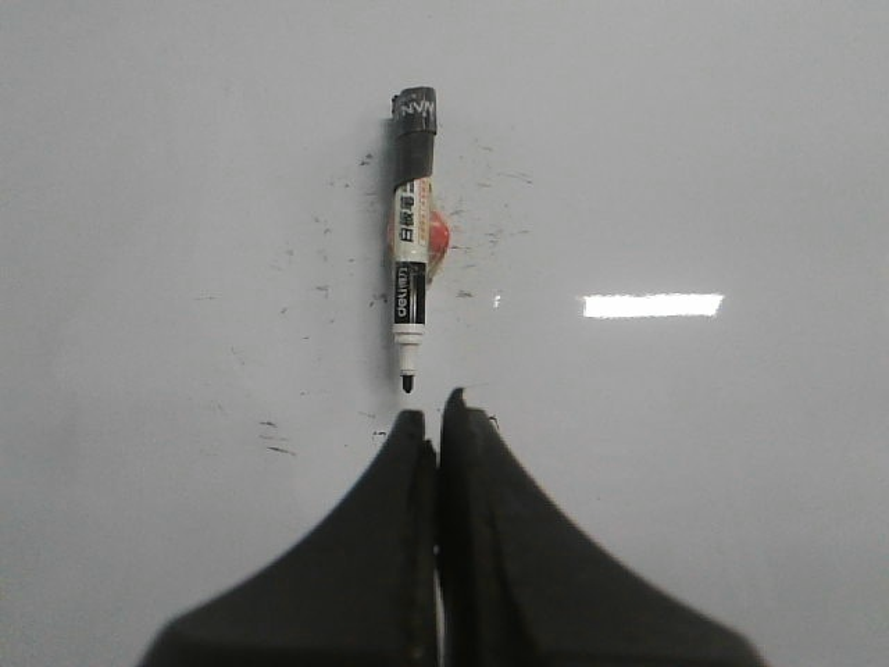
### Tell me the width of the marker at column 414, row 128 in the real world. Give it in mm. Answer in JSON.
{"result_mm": 16}

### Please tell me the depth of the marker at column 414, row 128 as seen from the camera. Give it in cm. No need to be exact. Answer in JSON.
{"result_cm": 30}

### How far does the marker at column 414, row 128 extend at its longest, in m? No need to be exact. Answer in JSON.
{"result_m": 0.13}

